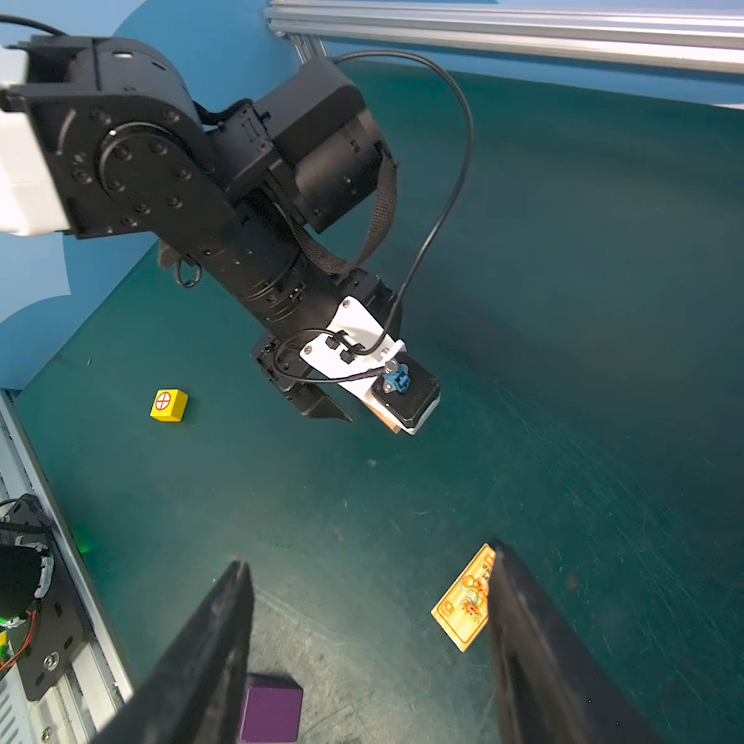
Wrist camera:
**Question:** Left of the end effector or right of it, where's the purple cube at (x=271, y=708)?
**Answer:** left

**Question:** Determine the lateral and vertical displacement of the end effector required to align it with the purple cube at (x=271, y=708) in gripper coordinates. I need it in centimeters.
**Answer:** 5.5 centimeters to the left; 26.4 centimeters down

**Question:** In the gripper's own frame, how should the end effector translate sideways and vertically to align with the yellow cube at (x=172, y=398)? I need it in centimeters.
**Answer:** 19.5 centimeters to the left; 17.5 centimeters down

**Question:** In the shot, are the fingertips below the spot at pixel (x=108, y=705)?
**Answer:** no

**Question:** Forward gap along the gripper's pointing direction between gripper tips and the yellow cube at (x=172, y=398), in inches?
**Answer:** 13.0 inches

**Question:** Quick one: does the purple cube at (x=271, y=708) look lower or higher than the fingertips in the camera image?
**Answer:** lower

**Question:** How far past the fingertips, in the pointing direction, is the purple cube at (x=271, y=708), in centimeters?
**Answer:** 9.4 centimeters

